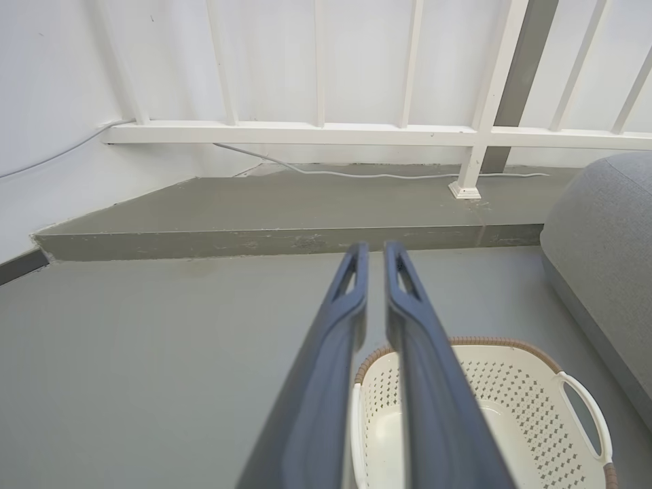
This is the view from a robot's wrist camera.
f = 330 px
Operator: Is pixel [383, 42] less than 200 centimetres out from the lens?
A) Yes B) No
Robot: A) Yes
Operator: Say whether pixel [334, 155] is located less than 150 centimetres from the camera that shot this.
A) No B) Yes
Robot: B) Yes
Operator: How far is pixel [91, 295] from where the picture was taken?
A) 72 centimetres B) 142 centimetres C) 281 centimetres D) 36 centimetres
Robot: A) 72 centimetres
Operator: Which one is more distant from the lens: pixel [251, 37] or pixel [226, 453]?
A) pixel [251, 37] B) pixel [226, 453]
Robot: A) pixel [251, 37]
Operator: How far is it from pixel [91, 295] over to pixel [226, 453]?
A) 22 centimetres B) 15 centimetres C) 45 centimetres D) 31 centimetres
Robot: C) 45 centimetres
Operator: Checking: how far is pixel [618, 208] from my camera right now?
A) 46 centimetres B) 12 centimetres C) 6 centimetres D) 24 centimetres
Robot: A) 46 centimetres
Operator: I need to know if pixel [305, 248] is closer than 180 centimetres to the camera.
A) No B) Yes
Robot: B) Yes
